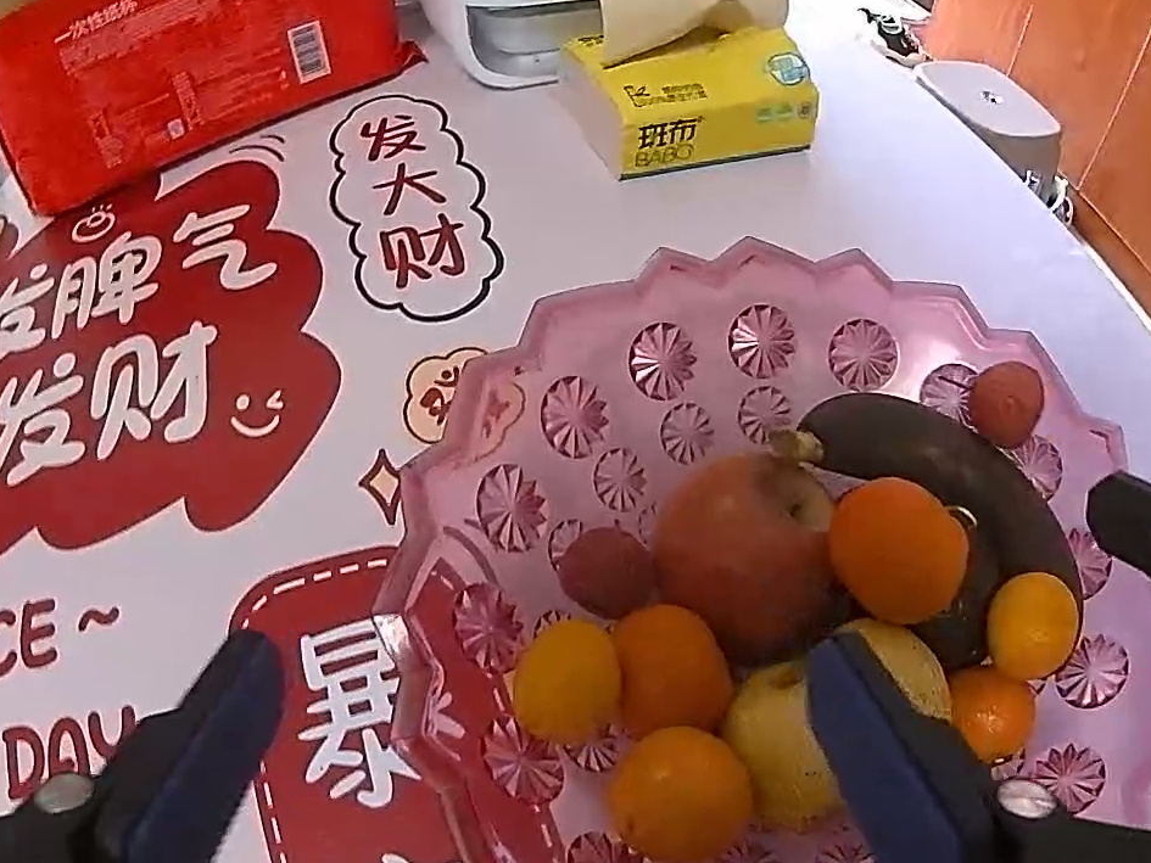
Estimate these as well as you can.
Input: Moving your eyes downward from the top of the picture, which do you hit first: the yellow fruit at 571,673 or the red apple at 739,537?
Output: the red apple
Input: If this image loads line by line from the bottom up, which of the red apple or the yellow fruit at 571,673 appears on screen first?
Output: the yellow fruit
